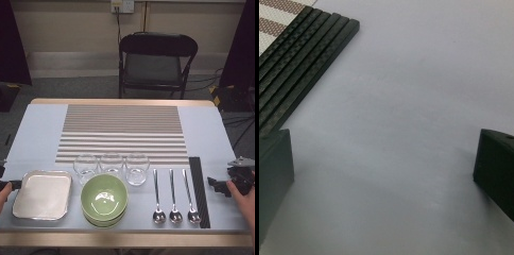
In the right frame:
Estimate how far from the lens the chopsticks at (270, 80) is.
about 4 in

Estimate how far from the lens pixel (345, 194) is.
about 4 in

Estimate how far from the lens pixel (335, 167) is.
about 4 in

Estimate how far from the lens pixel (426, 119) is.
about 5 in

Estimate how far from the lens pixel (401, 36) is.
about 6 in

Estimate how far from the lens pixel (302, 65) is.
about 5 in

